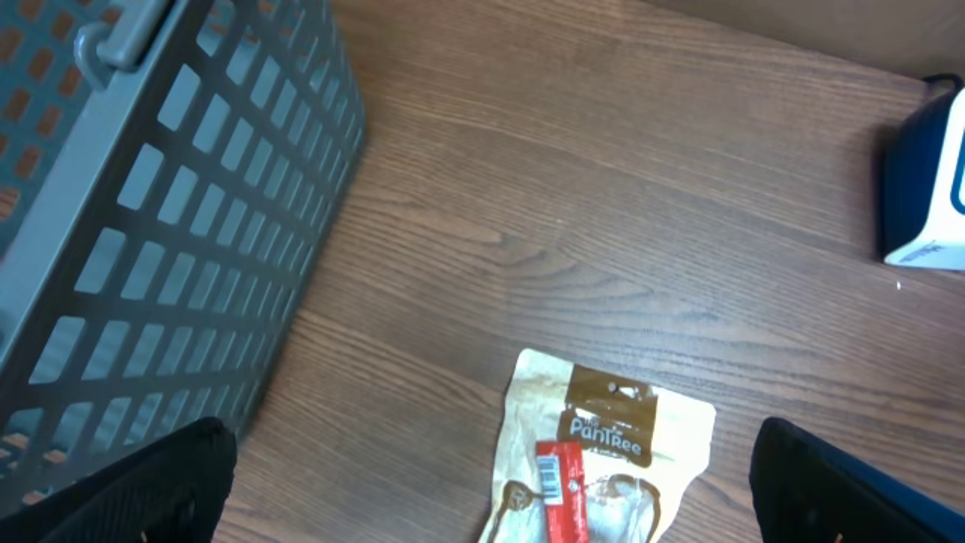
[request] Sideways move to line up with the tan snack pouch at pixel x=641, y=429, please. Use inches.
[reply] It comes to 4.6 in to the right.
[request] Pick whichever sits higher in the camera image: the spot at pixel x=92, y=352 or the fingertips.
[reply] The spot at pixel x=92, y=352 is higher in the camera image.
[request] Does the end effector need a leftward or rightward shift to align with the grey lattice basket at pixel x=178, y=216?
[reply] Left, as far as I can tell.
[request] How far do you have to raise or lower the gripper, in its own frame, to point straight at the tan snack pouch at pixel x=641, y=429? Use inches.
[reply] It's 7.7 in down.
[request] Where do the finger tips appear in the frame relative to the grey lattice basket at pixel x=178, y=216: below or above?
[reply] The finger tips appear below the grey lattice basket at pixel x=178, y=216 in the frame.
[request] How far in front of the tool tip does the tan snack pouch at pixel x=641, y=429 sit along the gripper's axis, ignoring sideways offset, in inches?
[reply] 8.2 in more.
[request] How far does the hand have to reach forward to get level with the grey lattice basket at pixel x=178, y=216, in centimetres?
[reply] Approximately 13.6 cm.
